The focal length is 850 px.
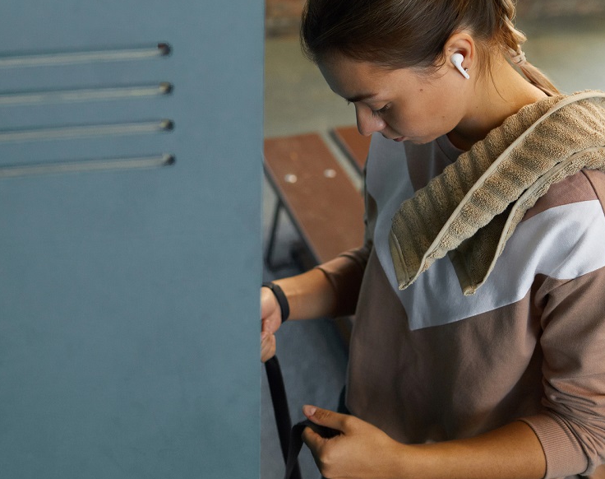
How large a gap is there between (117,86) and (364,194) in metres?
0.86

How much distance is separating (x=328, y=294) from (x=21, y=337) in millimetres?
790

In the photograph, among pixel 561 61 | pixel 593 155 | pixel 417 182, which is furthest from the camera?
pixel 561 61

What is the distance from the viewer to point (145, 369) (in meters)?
0.70

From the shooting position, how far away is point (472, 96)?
42.8 inches

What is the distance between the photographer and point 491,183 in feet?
3.28

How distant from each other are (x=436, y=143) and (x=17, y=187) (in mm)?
724

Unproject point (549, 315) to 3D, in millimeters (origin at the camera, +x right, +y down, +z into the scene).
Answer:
(295, 91, 1016)

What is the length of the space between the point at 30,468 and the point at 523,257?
585 millimetres

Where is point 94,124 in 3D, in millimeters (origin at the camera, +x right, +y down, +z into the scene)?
(-140, -77, 574)

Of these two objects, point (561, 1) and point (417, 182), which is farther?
point (561, 1)

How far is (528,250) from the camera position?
0.99m

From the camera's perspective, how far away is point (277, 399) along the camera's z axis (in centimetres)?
124

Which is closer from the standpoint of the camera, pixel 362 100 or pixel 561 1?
pixel 362 100

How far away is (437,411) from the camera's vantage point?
1.25 meters

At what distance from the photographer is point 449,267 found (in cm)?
113

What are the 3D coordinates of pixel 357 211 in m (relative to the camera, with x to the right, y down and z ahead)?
(0.19, -0.10, 2.87)

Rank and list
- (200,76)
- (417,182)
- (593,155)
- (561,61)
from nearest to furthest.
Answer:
1. (200,76)
2. (593,155)
3. (417,182)
4. (561,61)

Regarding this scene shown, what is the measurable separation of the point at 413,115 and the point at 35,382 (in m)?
0.57

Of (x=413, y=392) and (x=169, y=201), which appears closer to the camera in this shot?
(x=169, y=201)

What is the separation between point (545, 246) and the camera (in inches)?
38.2

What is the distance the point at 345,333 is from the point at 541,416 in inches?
58.6

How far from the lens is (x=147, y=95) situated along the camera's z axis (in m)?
0.57
